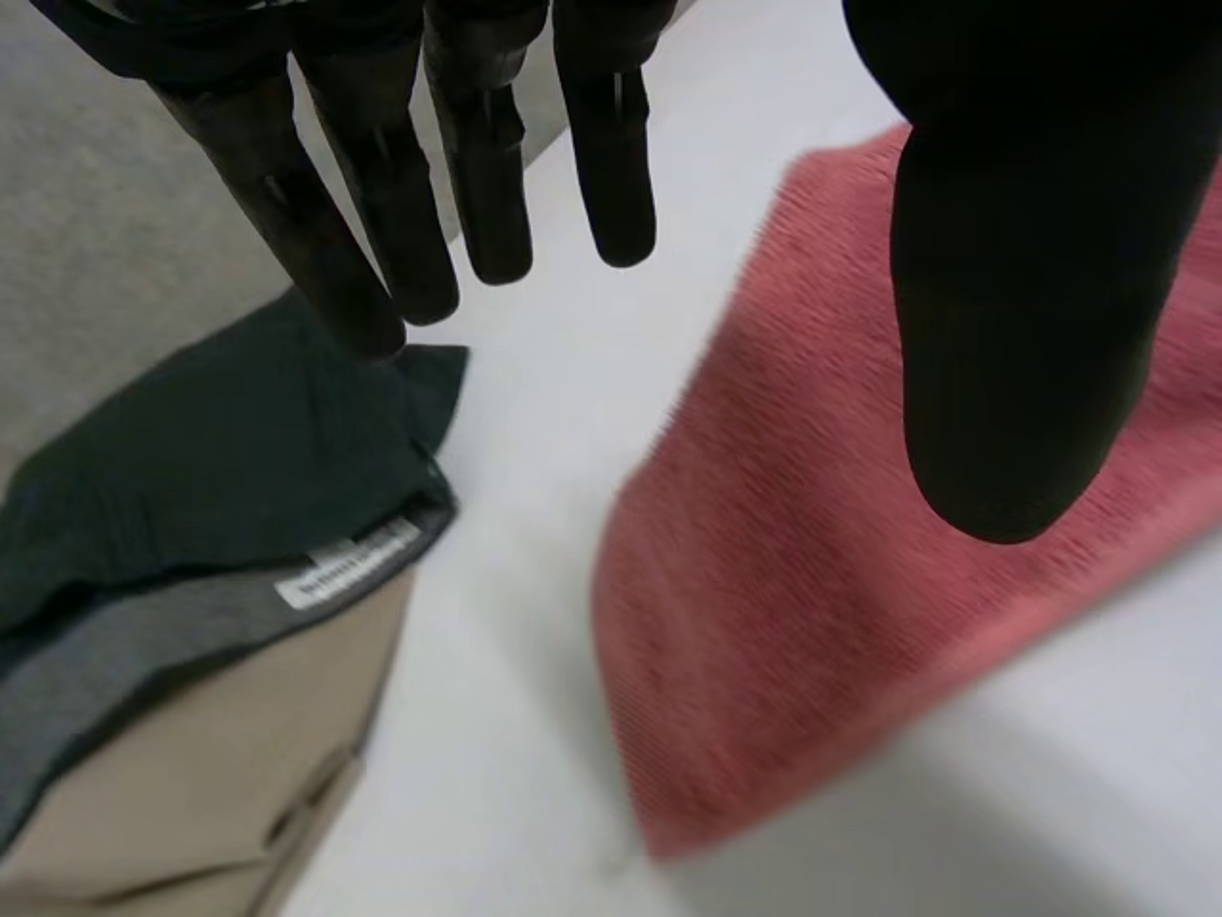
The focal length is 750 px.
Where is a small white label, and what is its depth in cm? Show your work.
Location: (340, 568)
Edge pixels: (283, 598), (413, 524)
Size in pixels = √((413 - 283)² + (598 - 524)²) = 150 px
Real size ≈ 6.9 cm
Depth = focal length · real size / size in pixels = 750 · 6.9 / 150 = 34.5 cm
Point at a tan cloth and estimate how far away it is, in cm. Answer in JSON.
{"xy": [197, 816], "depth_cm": 25.9}
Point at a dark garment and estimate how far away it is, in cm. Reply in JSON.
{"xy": [260, 449], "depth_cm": 37.8}
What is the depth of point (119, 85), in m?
0.538
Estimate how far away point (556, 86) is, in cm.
70.2
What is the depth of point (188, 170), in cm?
58.1
